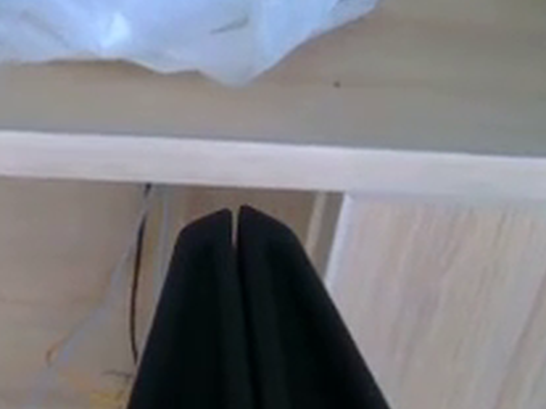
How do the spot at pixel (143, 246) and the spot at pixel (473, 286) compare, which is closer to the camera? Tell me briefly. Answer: The spot at pixel (473, 286) is the nearer one.
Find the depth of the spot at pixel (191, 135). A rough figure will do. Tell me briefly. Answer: I'd say 12 inches.
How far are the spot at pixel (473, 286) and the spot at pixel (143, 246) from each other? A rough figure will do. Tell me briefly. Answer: ~21 inches
